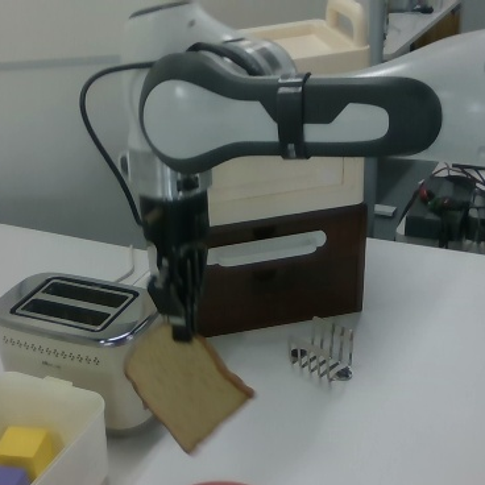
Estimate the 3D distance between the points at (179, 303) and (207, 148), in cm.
24.9
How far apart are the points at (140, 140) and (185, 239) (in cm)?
11.5
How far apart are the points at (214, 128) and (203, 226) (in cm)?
20.6
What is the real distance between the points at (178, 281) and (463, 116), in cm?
37.3
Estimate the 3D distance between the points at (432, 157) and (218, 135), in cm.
17.5
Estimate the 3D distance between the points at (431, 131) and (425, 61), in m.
0.05
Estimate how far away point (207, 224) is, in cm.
87.4
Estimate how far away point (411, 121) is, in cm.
61.2
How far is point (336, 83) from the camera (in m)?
0.63
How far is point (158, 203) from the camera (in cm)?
84.8
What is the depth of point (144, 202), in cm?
85.5
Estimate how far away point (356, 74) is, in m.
0.63
